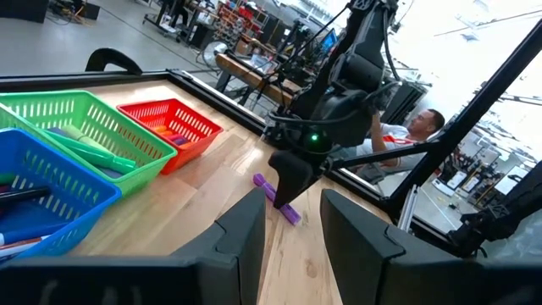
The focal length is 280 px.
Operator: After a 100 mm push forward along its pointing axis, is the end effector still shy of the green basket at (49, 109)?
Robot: yes
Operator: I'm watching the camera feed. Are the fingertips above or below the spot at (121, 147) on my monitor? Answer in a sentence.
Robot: The fingertips appear below the spot at (121, 147) in the image.
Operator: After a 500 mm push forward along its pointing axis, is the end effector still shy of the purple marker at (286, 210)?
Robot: no
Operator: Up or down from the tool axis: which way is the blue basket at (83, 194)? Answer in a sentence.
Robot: In the gripper's frame, pointing straight at the blue basket at (83, 194) requires the gripper to move down.
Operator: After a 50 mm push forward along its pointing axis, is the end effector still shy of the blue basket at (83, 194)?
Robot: yes
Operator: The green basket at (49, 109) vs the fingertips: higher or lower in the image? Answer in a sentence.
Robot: In the image, the green basket at (49, 109) appears higher than the fingertips.
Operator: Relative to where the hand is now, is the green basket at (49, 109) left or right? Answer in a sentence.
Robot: Aligning the TCP with the green basket at (49, 109) requires a shift to the left.
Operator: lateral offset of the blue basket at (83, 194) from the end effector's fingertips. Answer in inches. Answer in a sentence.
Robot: Measured sideways from the fingers, the position of the blue basket at (83, 194) is 7.1 in to the left.
